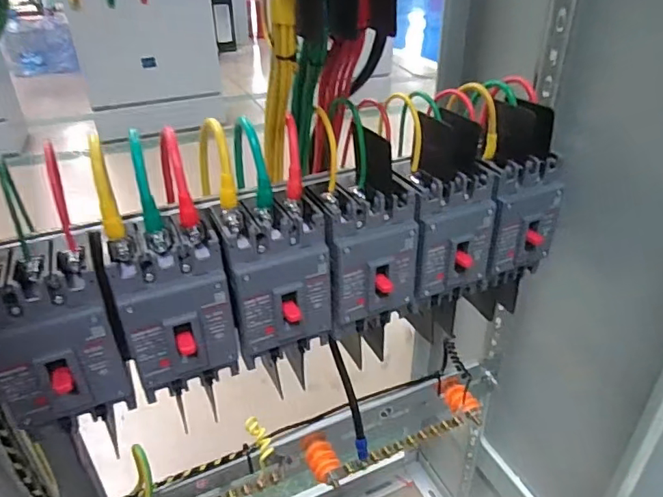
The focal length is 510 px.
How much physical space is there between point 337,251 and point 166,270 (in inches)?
5.02

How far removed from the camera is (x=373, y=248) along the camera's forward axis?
15.98 inches

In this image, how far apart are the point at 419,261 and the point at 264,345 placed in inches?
5.86

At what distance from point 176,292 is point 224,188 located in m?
0.084

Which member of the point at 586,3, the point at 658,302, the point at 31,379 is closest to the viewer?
the point at 31,379

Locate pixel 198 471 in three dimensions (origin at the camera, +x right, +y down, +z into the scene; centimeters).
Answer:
(-14.4, 24.1, 54.7)

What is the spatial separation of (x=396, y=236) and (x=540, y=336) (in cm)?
35.2

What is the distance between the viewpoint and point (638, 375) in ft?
1.872

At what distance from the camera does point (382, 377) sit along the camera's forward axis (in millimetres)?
1205

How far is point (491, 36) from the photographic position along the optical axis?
0.585 m

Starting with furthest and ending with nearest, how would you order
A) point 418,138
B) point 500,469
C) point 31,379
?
point 500,469 > point 418,138 > point 31,379

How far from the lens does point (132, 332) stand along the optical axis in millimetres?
347

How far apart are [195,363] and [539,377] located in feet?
1.596

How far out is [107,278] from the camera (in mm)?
334

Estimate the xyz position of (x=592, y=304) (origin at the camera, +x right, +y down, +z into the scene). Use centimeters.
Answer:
(30.3, 6.5, 58.7)

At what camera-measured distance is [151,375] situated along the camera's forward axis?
1.213 feet

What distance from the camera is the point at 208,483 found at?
0.562 m

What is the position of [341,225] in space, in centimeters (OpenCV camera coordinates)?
(0.8, -1.8, 39.9)

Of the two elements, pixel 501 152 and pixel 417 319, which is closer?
pixel 501 152

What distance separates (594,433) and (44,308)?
0.630 metres

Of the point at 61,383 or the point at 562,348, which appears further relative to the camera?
the point at 562,348

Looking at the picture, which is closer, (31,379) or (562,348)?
(31,379)

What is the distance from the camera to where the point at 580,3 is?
48.0 centimetres
